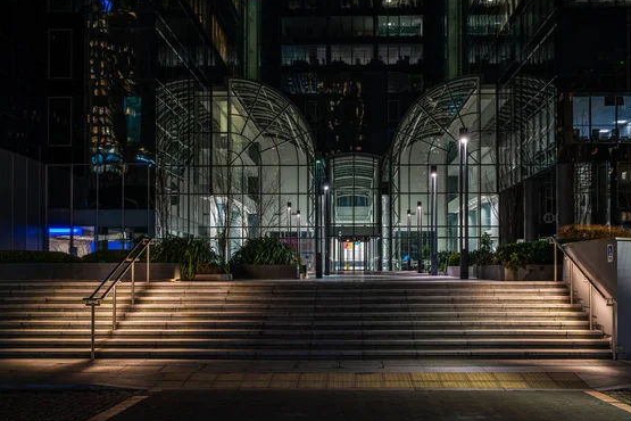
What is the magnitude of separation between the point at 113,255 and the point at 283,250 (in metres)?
5.41

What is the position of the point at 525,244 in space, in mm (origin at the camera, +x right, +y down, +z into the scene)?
(5780, 922, 20651)

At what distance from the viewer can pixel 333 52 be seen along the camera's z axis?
7615 cm

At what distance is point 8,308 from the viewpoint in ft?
56.5

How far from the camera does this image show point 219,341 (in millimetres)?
15079

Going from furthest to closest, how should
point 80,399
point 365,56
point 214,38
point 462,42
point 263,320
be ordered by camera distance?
point 365,56 > point 462,42 > point 214,38 > point 263,320 > point 80,399

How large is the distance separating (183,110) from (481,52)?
799 inches

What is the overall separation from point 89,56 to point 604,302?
96.2ft

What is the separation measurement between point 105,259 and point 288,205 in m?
24.5

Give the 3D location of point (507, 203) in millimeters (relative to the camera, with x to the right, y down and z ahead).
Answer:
(11055, -425, 43257)

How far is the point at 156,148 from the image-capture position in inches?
1461

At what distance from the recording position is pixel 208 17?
48447 mm

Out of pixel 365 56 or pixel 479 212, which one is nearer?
pixel 479 212

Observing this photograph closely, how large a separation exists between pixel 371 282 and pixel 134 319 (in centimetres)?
643

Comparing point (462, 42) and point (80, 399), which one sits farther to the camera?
point (462, 42)

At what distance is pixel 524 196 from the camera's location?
39322mm

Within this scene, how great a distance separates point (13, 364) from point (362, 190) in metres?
38.8

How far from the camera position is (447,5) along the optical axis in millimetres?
65766

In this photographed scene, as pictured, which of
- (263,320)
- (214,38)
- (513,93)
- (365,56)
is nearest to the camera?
(263,320)

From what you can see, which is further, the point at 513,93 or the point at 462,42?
the point at 462,42

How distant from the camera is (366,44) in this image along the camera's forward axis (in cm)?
7581

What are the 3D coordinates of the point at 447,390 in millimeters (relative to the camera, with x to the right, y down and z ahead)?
(1982, 2708, 11288)

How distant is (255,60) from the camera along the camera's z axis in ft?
233
